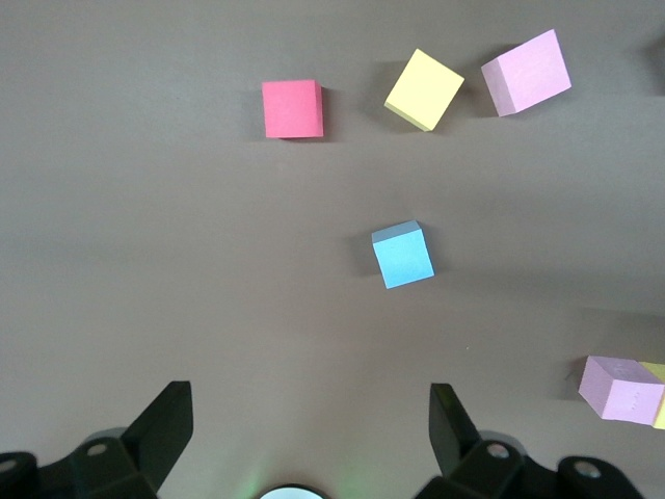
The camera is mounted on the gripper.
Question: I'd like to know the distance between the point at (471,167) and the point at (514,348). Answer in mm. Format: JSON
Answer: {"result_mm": 263}

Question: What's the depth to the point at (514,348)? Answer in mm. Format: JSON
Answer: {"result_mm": 566}

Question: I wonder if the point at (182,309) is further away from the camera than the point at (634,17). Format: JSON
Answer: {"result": true}

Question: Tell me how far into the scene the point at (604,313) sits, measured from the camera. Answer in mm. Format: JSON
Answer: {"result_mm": 542}

